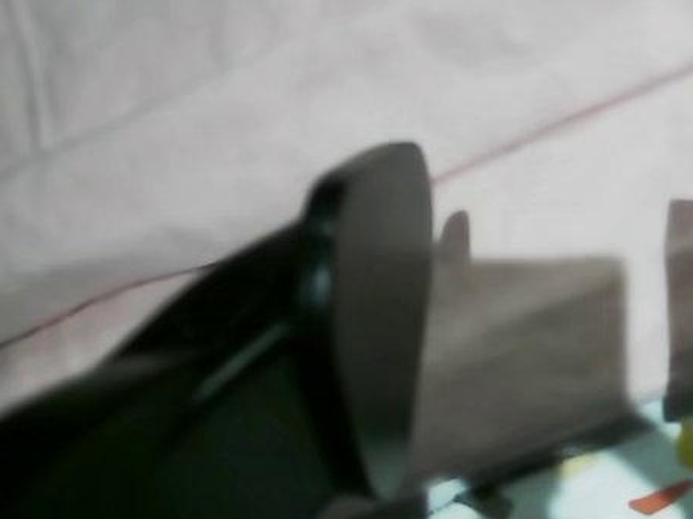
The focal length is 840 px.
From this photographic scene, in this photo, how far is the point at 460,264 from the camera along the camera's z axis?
0.629ft

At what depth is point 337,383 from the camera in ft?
0.290

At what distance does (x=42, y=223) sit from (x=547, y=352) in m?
0.121

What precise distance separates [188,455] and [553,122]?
0.132 metres

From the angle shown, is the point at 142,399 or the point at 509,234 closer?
the point at 142,399

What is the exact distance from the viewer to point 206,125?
0.697 ft

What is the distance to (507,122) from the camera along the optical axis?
188mm

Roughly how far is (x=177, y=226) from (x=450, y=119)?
67 mm

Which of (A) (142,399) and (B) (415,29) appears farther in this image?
(B) (415,29)

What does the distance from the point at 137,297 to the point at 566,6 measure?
4.74 inches

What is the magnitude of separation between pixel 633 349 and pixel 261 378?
0.107 m

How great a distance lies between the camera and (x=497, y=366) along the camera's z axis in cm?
18.2

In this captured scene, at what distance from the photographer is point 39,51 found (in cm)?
26.0

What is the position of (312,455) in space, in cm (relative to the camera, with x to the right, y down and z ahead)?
(-0.3, 2.1, 9.3)

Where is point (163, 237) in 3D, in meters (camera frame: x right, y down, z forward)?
(-0.039, -0.005, 0.210)

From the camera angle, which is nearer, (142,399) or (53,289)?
(142,399)

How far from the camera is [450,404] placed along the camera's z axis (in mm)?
180

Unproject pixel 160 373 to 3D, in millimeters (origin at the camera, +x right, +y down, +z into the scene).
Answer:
(-15, 10, 77)

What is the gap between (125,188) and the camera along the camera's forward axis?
0.215 m

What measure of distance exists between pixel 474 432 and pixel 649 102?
0.081 meters

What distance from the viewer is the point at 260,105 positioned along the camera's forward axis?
0.685ft
